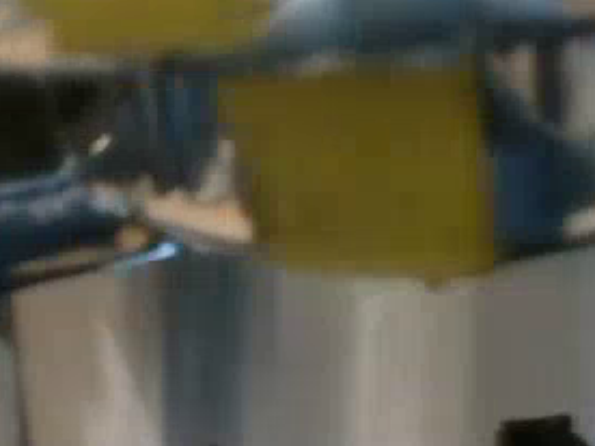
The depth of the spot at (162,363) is 17.9 centimetres.
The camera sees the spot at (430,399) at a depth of 17.5 centimetres.
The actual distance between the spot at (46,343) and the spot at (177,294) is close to 2.1 centimetres.
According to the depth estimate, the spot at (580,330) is 16.9 centimetres from the camera.
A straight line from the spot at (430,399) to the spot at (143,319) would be 4.0 centimetres long.
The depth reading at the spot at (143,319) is 17.7 centimetres.
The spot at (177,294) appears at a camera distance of 17.4 centimetres.
